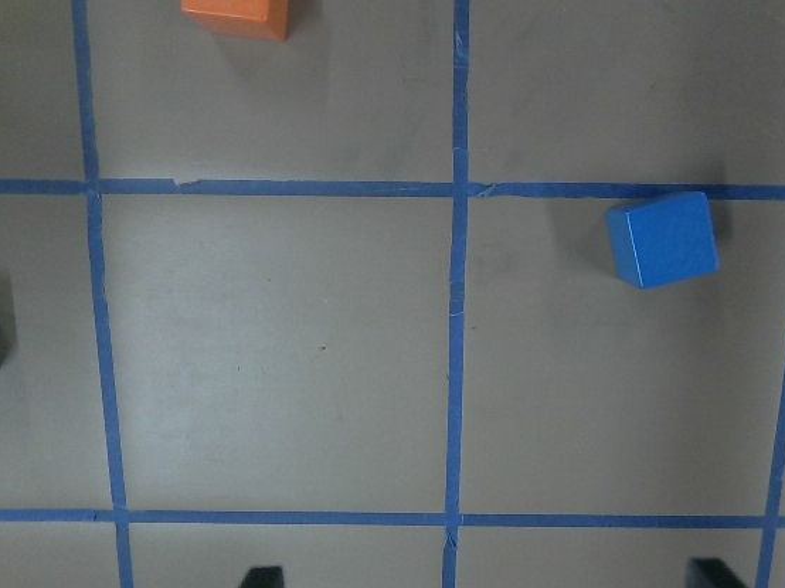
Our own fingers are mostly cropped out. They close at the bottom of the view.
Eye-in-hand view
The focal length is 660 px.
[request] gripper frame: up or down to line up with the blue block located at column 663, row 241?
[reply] Up
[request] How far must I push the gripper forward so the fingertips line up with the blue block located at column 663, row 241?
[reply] About 24.9 centimetres
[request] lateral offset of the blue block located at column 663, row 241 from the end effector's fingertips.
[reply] 12.7 centimetres to the right
